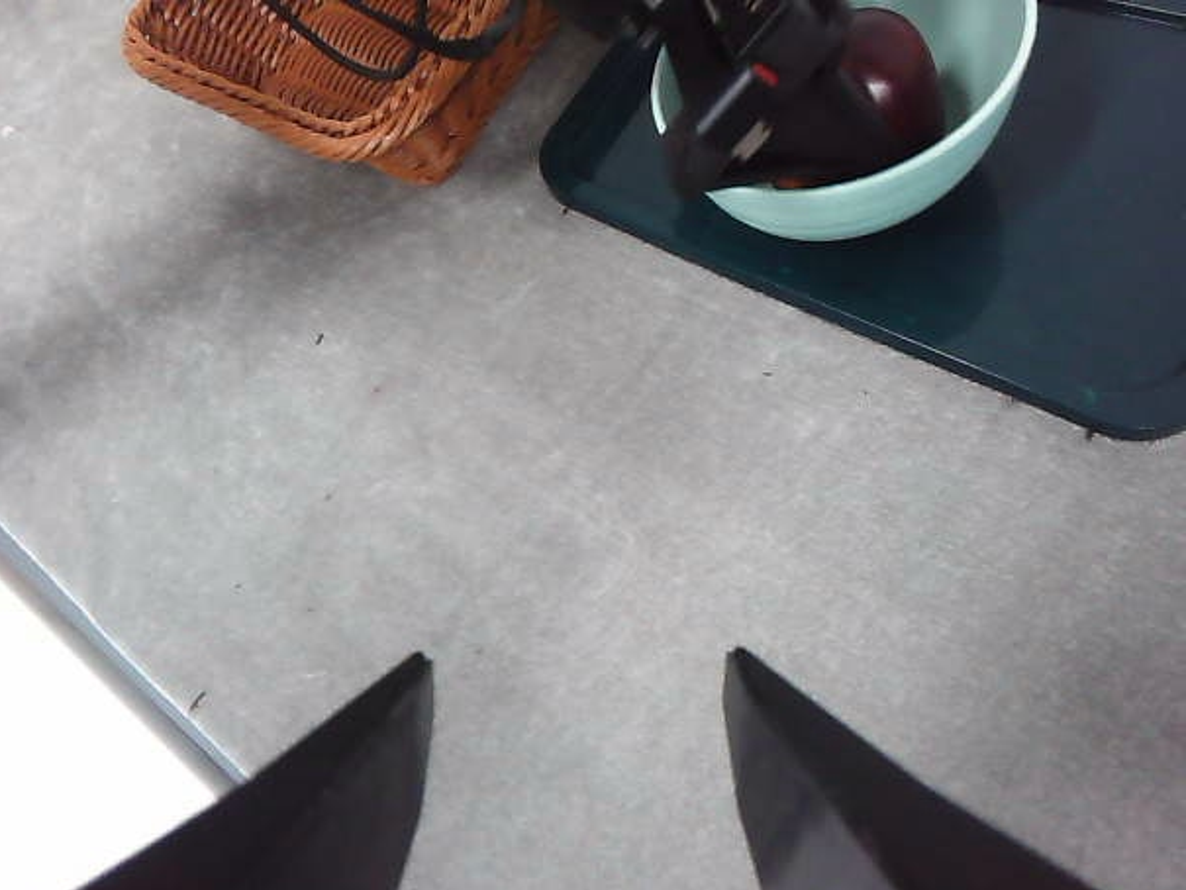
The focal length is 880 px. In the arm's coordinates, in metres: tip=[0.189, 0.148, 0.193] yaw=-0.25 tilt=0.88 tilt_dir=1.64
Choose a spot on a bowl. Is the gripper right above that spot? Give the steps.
Bowl: pixel (851, 197)
Where the gripper would land: (770, 800)
Error right in the picture: about 0.048 m
Error up in the picture: about 0.161 m
Picture right, in the arm's axes = (cos(yaw), sin(yaw)) = (cos(-0.25), sin(-0.25)) = (0.969, -0.247)
Picture up, in the arm's axes = (-sin(yaw), cos(yaw)) = (0.247, 0.969)
Move = error right * picture right + error up * picture up = 0.048 * (0.969, -0.247) + 0.161 * (0.247, 0.969) = (0.086, 0.144) m
Target = tip + move = (0.189, 0.148) + (0.086, 0.144) = (0.275, 0.292) m
Length of the move = sqrt(0.086^2 + 0.144^2) = 0.168 m
Lined up (within 0.02 m)? 0.168 >= 0.02, so no
